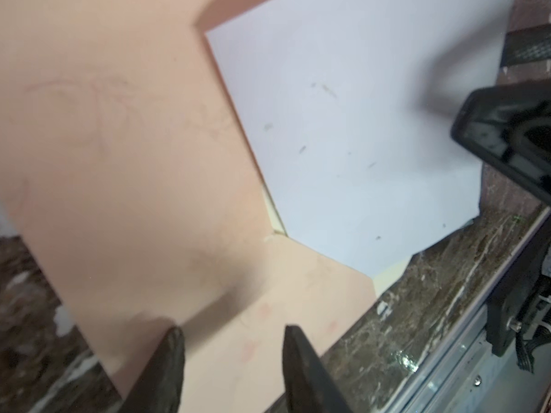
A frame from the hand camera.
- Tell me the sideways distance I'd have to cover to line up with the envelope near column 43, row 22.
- left by 3.7 centimeters
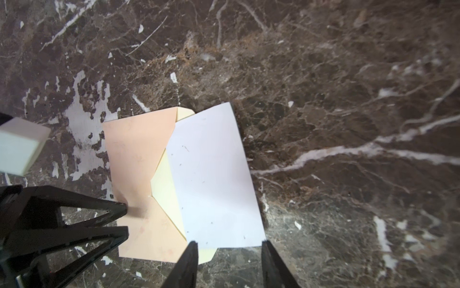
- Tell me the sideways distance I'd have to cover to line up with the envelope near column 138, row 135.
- left by 10.4 centimeters
